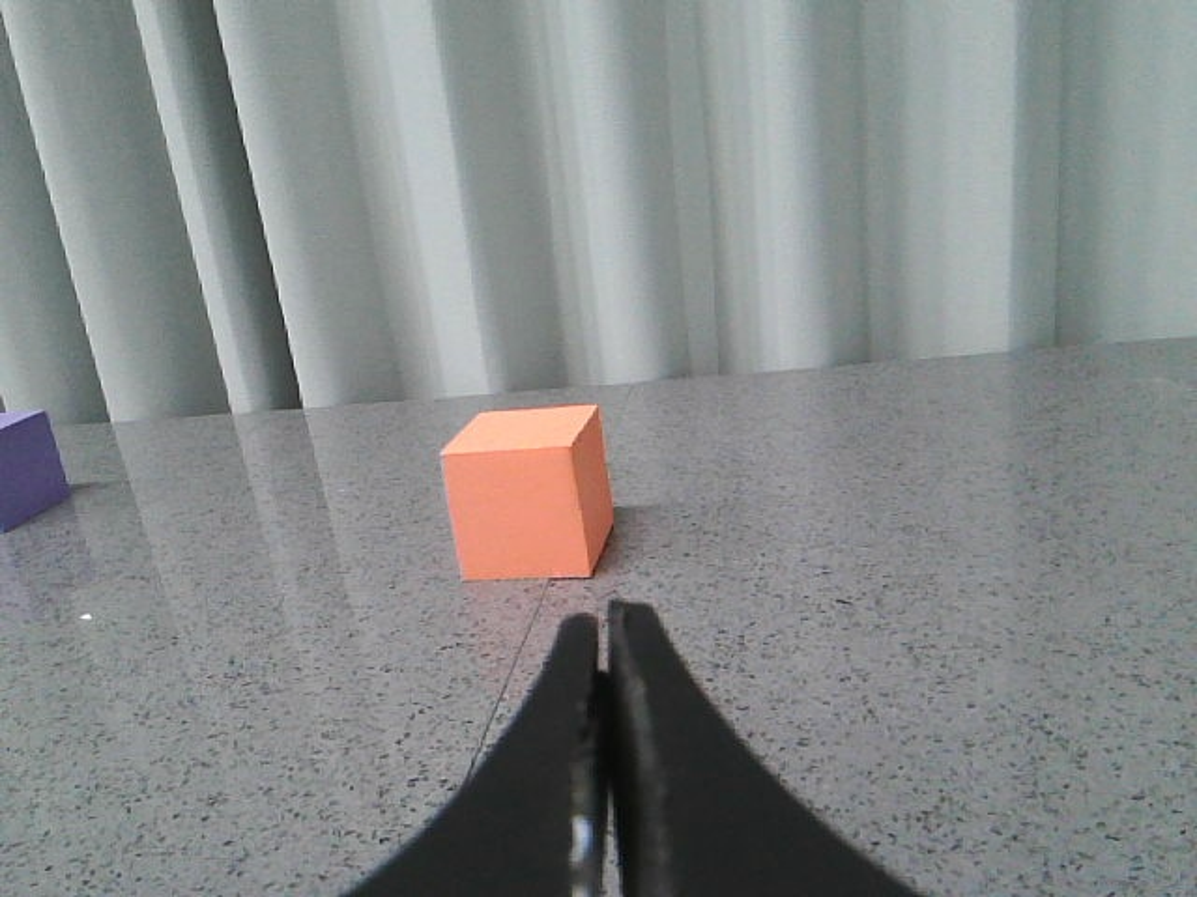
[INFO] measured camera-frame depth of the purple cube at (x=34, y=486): 577 millimeters
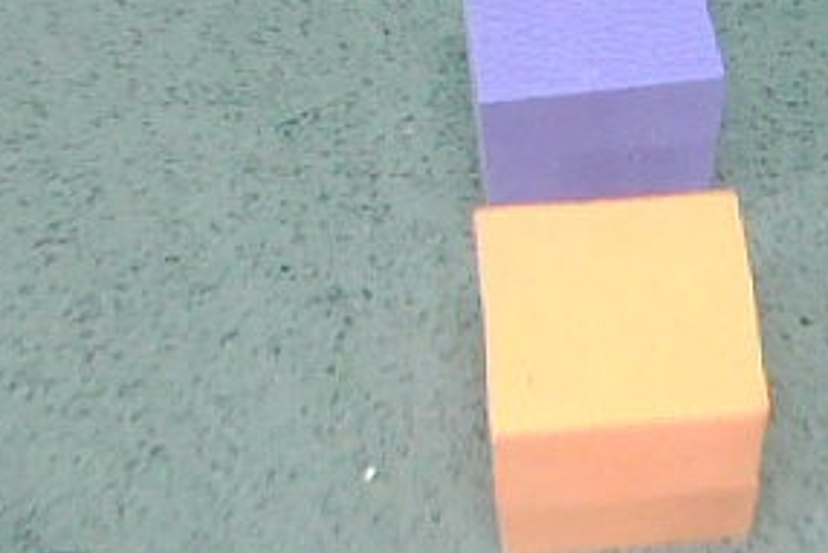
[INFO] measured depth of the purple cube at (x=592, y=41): 346 millimeters
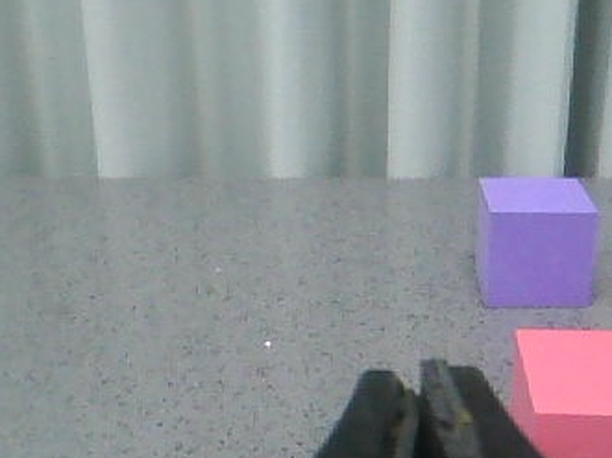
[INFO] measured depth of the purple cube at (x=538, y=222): 498 millimeters
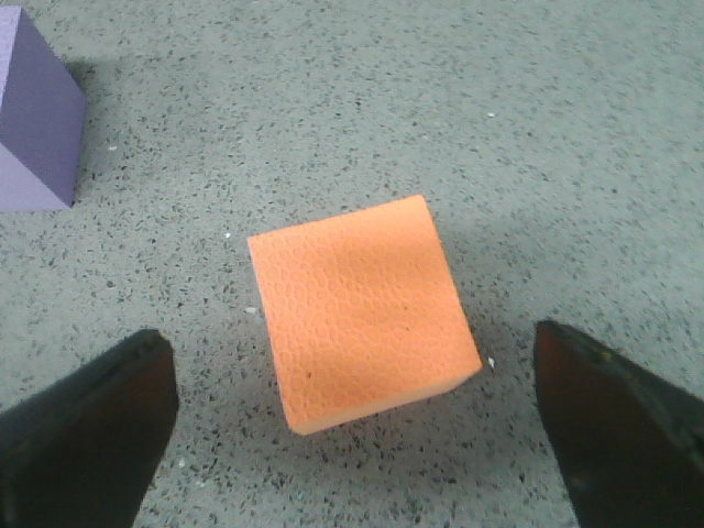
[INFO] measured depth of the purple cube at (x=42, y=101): 214 millimeters
